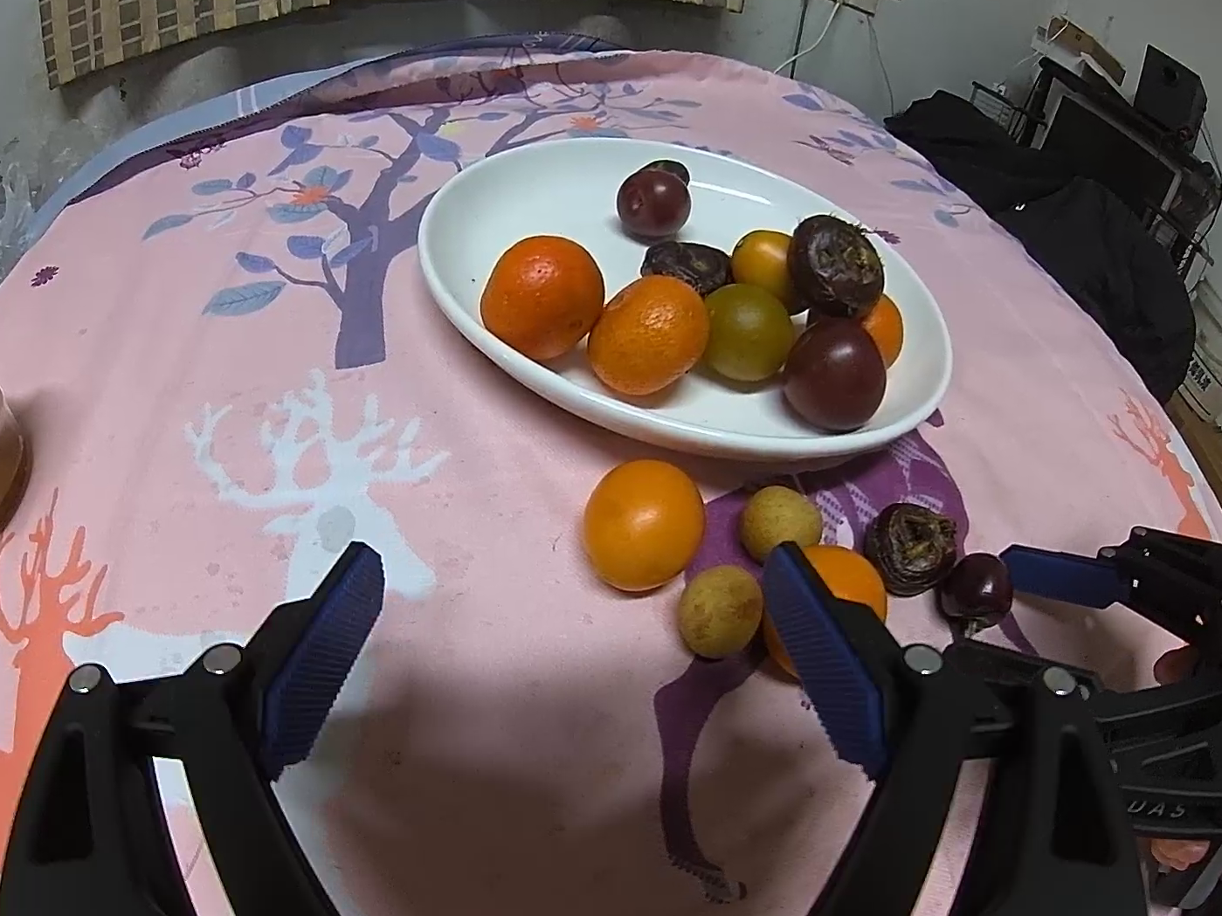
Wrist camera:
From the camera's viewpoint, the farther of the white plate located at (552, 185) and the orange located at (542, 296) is the white plate.
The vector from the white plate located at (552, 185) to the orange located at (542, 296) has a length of 16.0 cm.
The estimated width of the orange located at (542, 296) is 3.8 cm.
